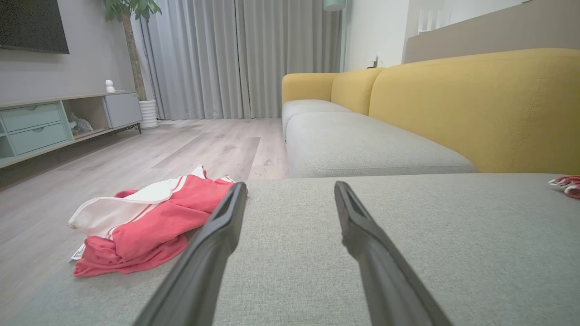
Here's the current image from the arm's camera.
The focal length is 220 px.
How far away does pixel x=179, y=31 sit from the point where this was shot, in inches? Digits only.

124.4

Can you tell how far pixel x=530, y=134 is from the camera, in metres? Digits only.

0.594

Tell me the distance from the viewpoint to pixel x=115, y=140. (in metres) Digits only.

2.347

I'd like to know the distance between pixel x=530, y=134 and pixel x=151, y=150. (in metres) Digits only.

2.428

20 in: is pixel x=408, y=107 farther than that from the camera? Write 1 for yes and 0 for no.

1

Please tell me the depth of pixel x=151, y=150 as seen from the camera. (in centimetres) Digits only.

202.2

